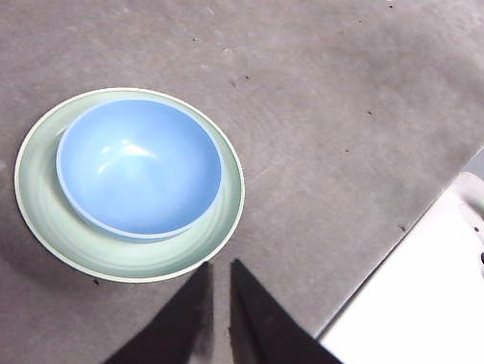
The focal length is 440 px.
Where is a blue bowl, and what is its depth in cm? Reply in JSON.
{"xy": [139, 165], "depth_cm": 41.8}
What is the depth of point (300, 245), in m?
0.431
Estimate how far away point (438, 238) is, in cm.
48.1
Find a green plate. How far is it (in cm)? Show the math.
Pixel: (104, 255)
Edge pixels: (14, 184), (243, 184)
Span in the image = 243 - 14 = 229 px
Physical span ~ 20.1 cm
Distance = focal length * physical span / span in the image = 440 * 20.1 / 229 = 38.6 cm
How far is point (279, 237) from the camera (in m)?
0.430
